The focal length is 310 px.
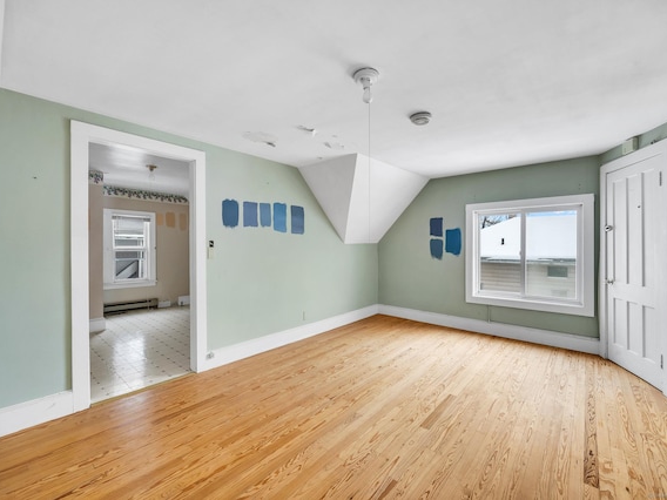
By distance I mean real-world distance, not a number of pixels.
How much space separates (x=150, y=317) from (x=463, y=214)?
5732 millimetres

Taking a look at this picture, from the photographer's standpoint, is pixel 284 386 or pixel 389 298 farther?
pixel 389 298

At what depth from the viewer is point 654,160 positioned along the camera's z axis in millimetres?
2797

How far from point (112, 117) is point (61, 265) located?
1291 mm

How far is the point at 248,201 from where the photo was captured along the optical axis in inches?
144

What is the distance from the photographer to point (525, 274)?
4.27 metres

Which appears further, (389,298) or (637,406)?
(389,298)

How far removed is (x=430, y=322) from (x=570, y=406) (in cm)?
259

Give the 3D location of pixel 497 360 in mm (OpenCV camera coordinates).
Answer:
(1844, 1251, 3458)

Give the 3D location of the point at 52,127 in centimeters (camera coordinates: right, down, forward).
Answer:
(-213, -93, 235)

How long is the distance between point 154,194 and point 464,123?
20.4ft

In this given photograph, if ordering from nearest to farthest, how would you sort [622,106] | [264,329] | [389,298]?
[622,106] → [264,329] → [389,298]

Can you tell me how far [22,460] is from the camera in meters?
1.88

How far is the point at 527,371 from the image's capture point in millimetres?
3171

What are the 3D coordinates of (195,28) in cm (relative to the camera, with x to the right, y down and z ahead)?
(-68, -109, 152)

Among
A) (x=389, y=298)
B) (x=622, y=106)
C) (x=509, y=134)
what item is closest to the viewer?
(x=622, y=106)

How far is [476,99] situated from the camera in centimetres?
228

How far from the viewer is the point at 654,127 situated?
111 inches

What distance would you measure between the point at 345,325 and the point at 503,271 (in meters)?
2.51

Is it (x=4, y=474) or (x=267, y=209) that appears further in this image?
(x=267, y=209)

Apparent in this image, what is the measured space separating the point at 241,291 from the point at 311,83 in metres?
2.40

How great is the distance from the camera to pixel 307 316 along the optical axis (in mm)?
4415

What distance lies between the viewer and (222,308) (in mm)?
3399
